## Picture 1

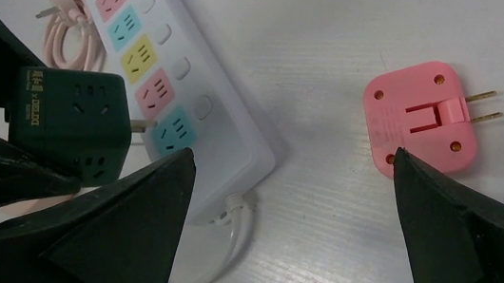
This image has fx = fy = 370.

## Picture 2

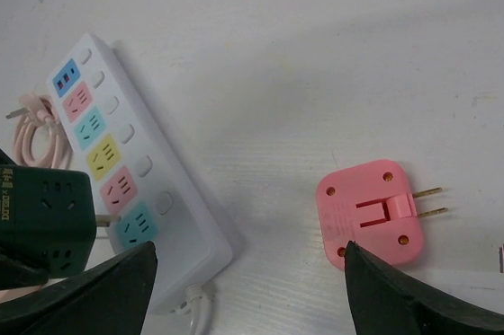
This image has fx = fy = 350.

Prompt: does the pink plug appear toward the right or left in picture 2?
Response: Right

